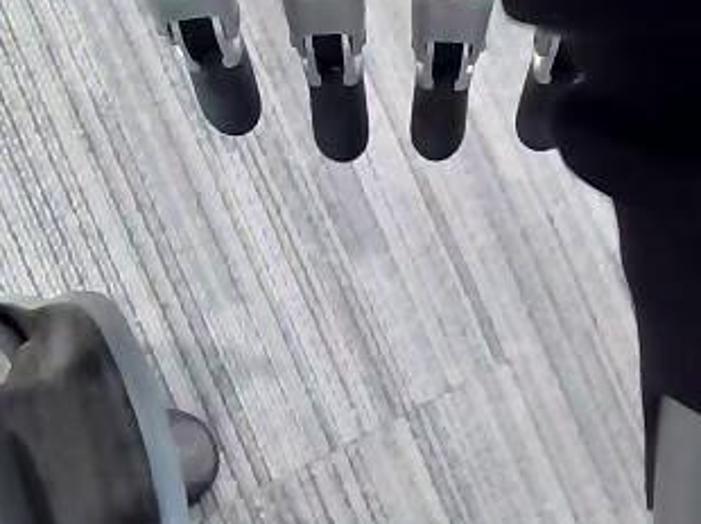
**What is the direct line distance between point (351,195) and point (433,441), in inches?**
6.6 in.

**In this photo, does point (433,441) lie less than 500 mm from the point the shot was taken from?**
Yes.

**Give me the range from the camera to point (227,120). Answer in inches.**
6.4 in.

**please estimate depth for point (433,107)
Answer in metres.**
0.169 m.

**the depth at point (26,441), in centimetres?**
13.9 cm.

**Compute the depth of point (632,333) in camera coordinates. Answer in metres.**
0.493 m.

